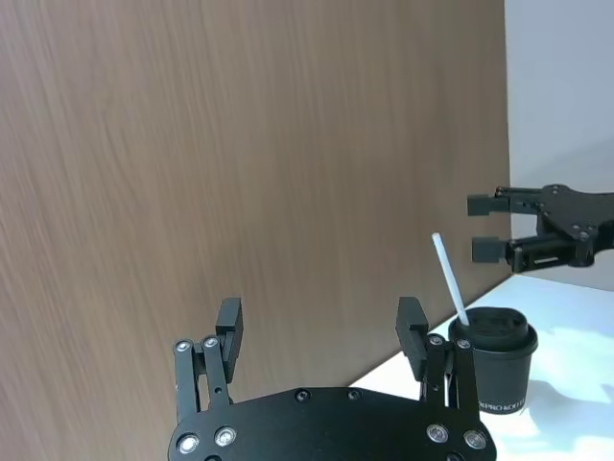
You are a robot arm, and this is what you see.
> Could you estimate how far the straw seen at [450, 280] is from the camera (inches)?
15.5 in
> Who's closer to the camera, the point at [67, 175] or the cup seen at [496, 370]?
the point at [67, 175]
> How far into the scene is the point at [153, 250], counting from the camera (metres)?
0.334 m
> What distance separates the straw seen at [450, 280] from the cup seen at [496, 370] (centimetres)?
10.0 cm
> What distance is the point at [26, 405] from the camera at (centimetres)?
28.9 cm
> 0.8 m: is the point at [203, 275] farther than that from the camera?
no
